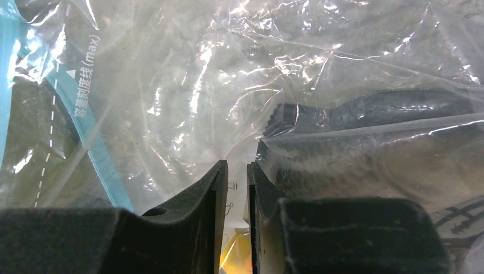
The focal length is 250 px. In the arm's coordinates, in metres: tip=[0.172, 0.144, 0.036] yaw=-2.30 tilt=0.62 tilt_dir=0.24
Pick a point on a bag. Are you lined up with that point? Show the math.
Bag: at (228, 85)
Where the gripper would land, going straight down: (251, 152)
Gap right in the image ≈ -0.024 m
Gap up in the image ≈ 0.037 m
Image right, in the arm's axes = (cos(yaw), sin(yaw)) = (cos(-2.30), sin(-2.30)) = (-0.666, -0.746)
Image up, in the arm's axes = (-sin(yaw), cos(yaw)) = (0.746, -0.666)
Move = gap right × image right + gap up × image up = -0.024 × (-0.666, -0.746) + 0.037 × (0.746, -0.666) = (0.044, -0.007) m
Target = tip + move = (0.172, 0.144) + (0.044, -0.007) = (0.216, 0.137) m
Distance to move = √(0.044² + (-0.007)²) = 0.045 m
Lined up (within 0.02 m)? 0.045 ≥ 0.02, so no
